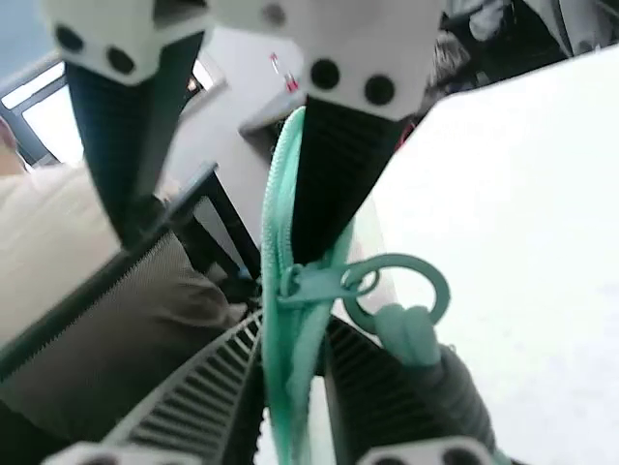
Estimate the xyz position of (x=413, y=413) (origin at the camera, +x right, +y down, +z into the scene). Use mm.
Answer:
(21, 34, 81)

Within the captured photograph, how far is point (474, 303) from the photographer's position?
296mm

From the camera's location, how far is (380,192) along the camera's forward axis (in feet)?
1.442

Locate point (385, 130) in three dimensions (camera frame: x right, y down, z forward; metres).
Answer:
(0.018, -0.020, 0.091)

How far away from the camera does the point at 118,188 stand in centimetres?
12.3

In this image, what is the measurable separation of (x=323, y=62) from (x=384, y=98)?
14 mm

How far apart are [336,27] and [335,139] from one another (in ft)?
0.075

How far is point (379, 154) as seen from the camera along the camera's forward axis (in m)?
0.095

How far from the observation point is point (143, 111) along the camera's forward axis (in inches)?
4.04

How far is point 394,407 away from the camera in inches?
3.29

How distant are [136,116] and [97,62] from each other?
0.014 metres

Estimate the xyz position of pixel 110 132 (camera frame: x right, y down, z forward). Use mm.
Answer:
(-46, -23, 108)

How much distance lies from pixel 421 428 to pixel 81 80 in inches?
3.93

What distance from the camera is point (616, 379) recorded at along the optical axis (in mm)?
222

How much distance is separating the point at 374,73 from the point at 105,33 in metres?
0.055

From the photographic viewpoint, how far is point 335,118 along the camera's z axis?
9.0 cm

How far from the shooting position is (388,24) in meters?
0.076

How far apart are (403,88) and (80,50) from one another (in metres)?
0.068
